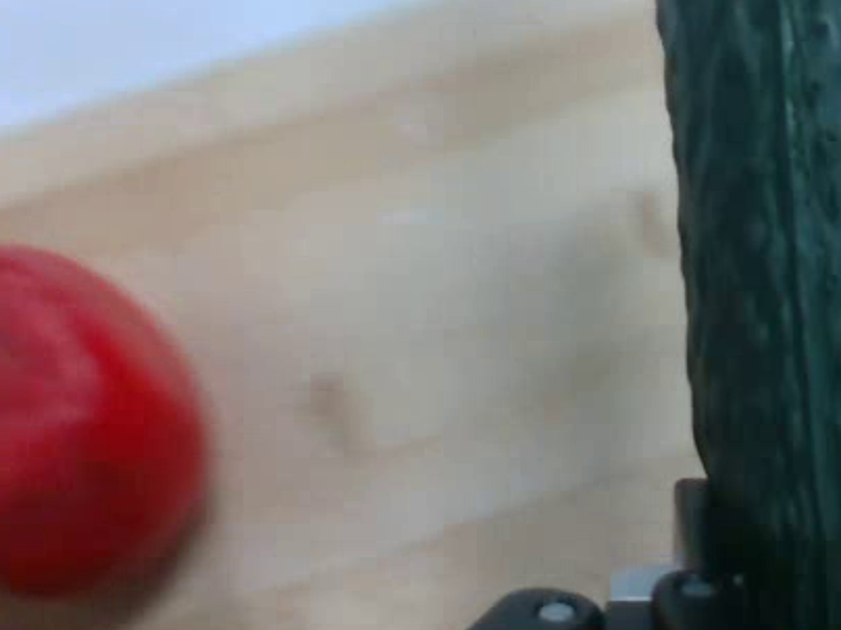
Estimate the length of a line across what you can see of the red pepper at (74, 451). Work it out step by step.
True span ≈ 7.2 cm
Endpoints: (74, 265), (74, 591)
Apparent span = 591 - 265 = 326 px
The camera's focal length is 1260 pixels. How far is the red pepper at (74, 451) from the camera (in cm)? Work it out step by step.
Depth = focal length * true span / apparent span = 1260 * 7.2 / 326 = 27.8 cm
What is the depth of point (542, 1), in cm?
33.8
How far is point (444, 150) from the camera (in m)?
0.331
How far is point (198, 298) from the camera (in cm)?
32.5
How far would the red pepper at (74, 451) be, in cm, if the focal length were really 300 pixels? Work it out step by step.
Depth = focal length * true span / apparent span = 300 * 7.2 / 326 = 6.6 cm
